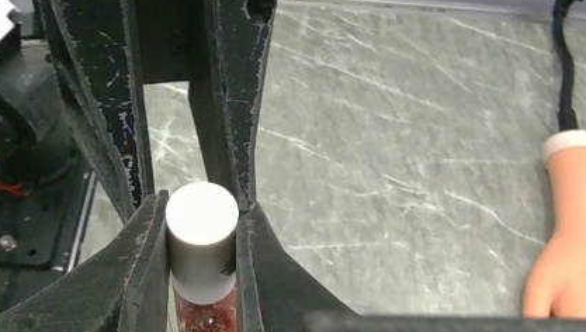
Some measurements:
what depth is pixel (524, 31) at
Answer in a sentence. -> From where the picture was taken, pixel (524, 31) is about 68.3cm away.
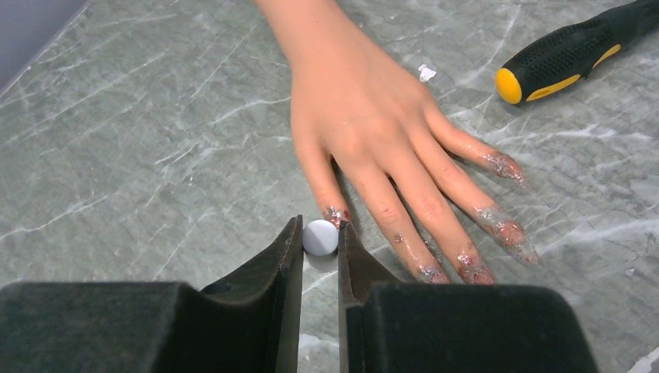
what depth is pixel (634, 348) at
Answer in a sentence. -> From where the picture was taken, pixel (634, 348) is about 15.4cm away.
